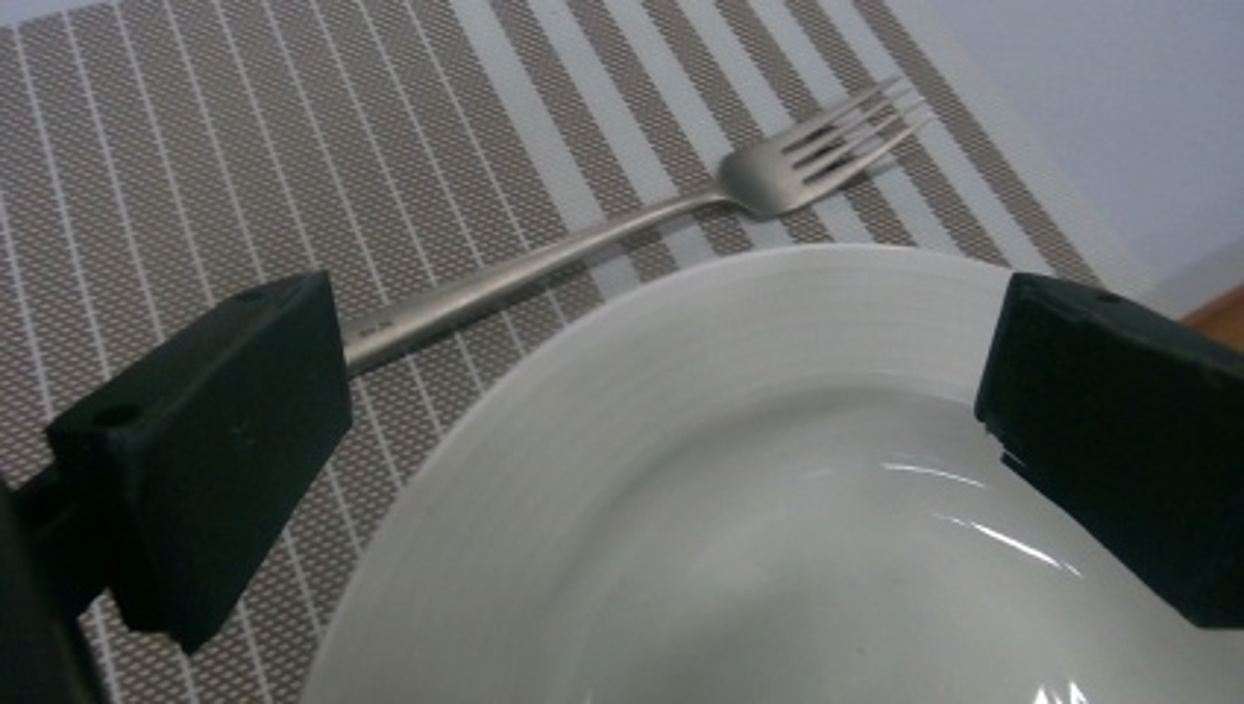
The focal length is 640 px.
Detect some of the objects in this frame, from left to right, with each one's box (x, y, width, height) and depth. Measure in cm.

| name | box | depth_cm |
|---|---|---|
| striped woven placemat | [0, 0, 1144, 701] | 16.5 |
| white plate | [305, 246, 939, 458] | 13.8 |
| silver fork | [343, 76, 590, 299] | 18.6 |

